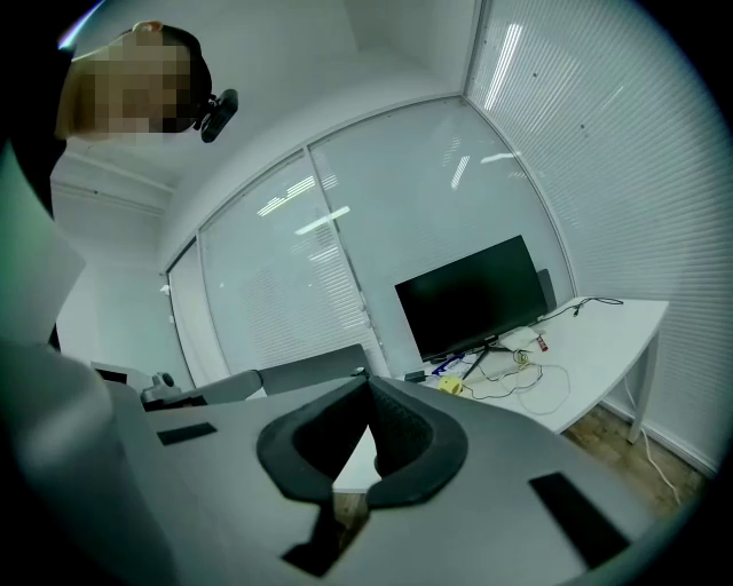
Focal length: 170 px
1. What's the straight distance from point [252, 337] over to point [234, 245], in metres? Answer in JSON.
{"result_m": 0.726}
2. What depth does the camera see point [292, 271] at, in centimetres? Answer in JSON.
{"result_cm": 101.8}
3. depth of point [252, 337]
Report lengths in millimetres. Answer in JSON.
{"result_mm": 1086}
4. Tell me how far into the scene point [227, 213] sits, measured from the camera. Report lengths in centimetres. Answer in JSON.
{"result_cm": 116.1}
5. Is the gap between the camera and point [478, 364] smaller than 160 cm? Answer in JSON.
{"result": true}
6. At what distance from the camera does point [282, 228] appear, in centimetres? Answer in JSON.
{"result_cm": 103.8}
